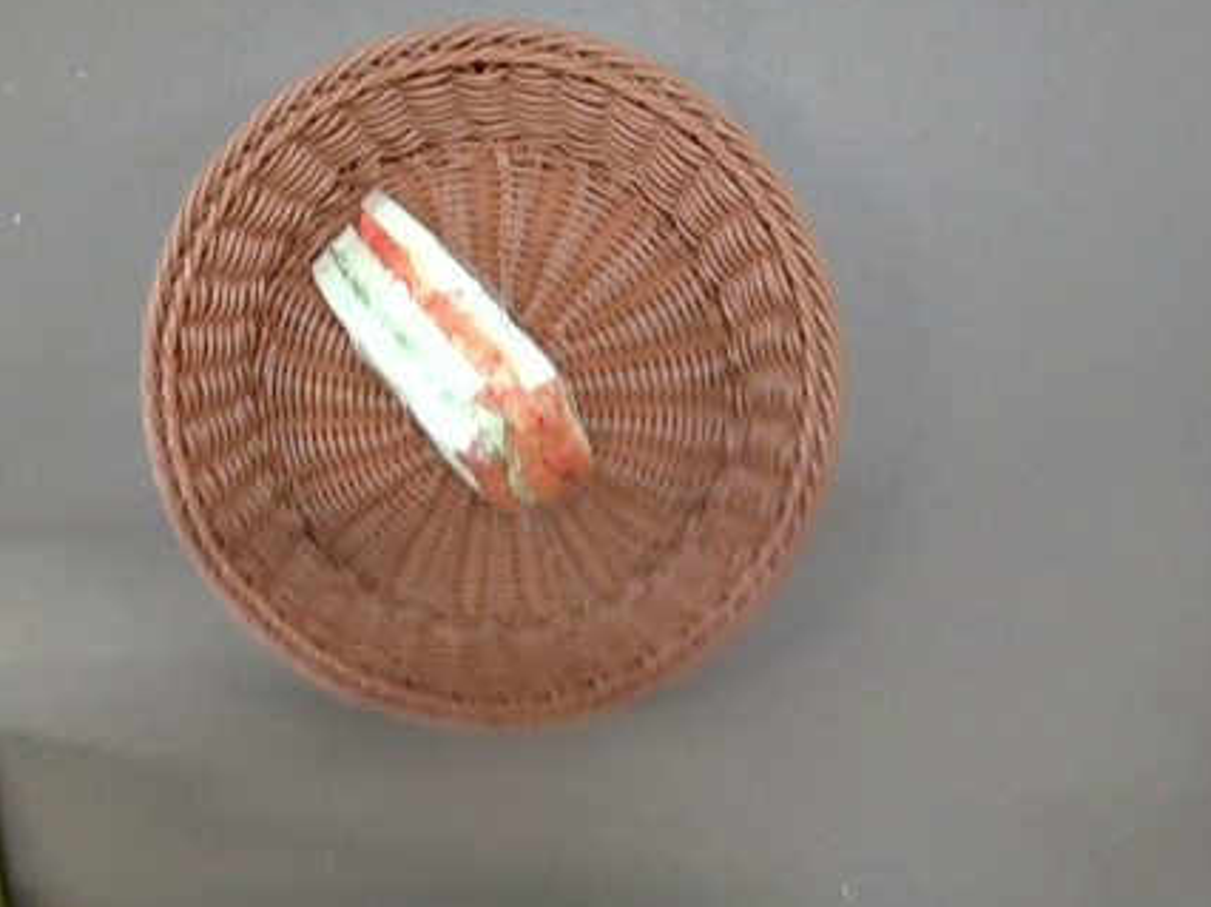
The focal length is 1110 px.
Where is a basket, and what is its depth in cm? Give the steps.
Location: (729, 541)
Endpoints: (491, 24), (491, 723)
Size in pixels = 723 − 24 = 699 px
Real size ≈ 28.7 cm
Distance = focal length × real size / size in pixels = 1110 × 28.7 / 699 = 45.6 cm
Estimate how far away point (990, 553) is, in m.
0.537
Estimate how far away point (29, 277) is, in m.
0.501
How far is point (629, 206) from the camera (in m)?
0.481
